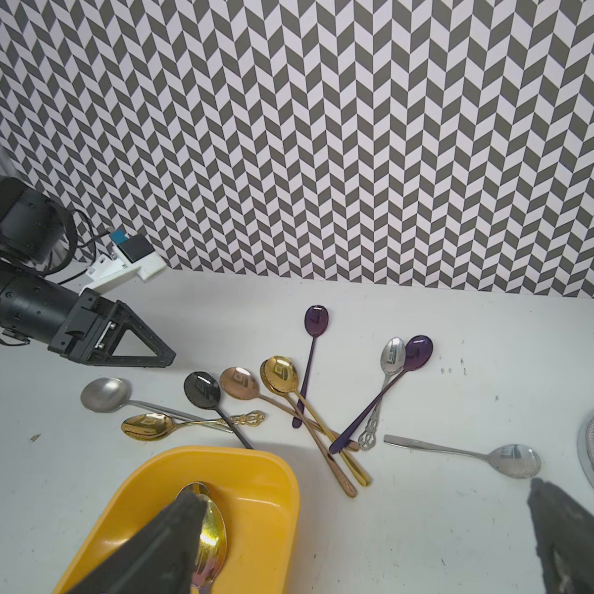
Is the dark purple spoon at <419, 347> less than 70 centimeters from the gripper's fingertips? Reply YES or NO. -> YES
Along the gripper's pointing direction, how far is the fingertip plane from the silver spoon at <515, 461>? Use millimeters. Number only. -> 199
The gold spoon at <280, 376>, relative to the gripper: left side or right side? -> left
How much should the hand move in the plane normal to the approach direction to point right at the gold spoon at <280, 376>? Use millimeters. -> left 87; down 190
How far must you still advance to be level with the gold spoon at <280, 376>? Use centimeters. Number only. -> 30.3
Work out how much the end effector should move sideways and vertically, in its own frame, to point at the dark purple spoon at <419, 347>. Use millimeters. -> right 109; down 176
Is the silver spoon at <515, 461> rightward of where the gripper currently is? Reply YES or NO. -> YES
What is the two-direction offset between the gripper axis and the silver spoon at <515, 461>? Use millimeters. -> right 186; down 216
